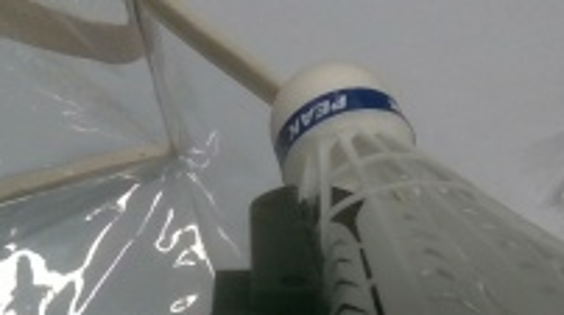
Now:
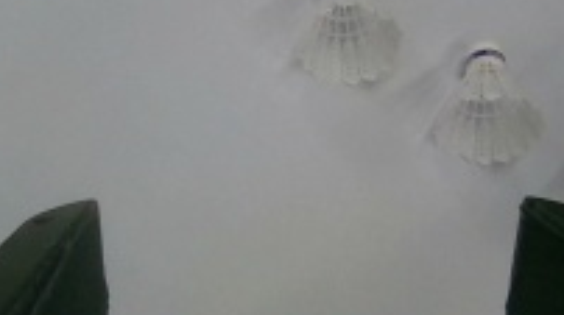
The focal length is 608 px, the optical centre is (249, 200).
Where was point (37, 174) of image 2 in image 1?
hidden
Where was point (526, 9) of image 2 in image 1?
out of view
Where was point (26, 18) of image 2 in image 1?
hidden
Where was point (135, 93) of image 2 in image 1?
hidden
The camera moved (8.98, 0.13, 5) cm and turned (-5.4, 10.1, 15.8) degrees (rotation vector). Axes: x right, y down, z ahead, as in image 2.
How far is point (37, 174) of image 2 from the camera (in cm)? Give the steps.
Same point in image 1: hidden, so can't triangulate
Depth: about 32.1 cm
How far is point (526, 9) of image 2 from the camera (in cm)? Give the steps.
Same point in image 1: out of view, so can't triangulate
Depth: about 44.4 cm
